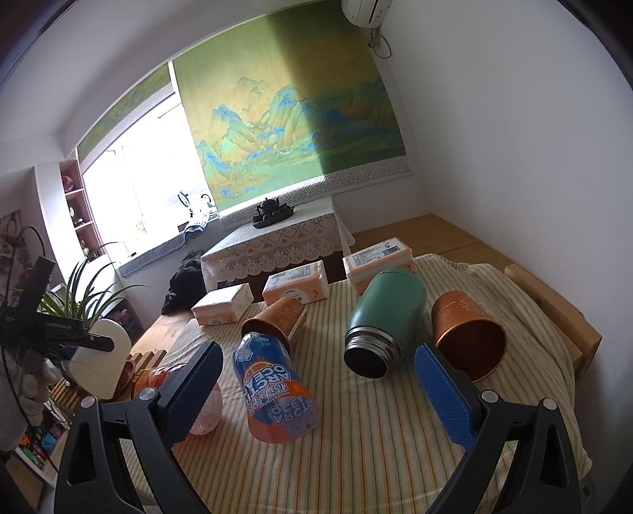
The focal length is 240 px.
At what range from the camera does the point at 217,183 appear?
1647 mm

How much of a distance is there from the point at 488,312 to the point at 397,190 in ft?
5.181

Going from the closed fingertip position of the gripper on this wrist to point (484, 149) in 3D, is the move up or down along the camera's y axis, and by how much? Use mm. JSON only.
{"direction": "up", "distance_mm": 577}

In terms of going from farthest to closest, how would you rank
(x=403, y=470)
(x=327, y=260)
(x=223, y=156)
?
(x=223, y=156) > (x=327, y=260) > (x=403, y=470)

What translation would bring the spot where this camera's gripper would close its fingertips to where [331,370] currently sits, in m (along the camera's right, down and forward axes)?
(0.015, 0.078, 0.144)

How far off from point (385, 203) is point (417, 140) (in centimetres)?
54.0

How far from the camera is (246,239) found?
3.654 feet

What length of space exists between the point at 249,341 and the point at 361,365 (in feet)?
0.409

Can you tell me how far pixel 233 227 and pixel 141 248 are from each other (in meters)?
1.395

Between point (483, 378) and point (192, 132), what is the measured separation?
6.810ft

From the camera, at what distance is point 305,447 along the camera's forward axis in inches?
7.34

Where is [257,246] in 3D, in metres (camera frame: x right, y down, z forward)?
(-0.280, -0.127, 1.112)

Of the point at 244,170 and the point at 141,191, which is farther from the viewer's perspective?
the point at 141,191

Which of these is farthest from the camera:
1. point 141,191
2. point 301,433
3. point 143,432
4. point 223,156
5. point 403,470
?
point 141,191

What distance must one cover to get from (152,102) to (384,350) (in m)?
2.346

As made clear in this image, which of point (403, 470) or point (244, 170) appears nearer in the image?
point (403, 470)

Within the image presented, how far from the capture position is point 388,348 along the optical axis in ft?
0.684

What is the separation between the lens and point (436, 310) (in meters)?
0.232

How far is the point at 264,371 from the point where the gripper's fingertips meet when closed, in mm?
113

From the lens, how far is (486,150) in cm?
76.4

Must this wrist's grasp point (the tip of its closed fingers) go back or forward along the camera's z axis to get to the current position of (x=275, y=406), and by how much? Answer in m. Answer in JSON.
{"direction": "forward", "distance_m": 0.046}

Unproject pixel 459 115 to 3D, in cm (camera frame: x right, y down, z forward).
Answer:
(67.3, -75.3, 83.4)

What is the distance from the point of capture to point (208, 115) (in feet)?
4.621

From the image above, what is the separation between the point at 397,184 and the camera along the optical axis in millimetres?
1623

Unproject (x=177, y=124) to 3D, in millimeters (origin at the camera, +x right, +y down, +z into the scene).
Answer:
(-1548, -1650, 1989)

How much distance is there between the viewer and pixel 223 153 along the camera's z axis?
154.8 cm
